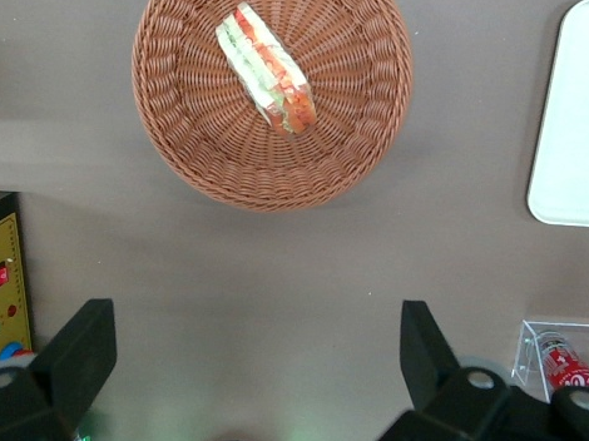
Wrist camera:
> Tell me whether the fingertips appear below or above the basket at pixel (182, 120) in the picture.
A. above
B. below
B.
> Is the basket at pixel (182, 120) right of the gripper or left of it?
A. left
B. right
A.
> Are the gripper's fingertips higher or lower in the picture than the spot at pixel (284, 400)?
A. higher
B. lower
A.
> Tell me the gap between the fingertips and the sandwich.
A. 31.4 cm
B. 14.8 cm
A.
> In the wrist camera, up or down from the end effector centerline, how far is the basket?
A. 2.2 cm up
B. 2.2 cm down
A.
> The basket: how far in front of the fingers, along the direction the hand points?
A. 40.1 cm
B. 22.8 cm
A.
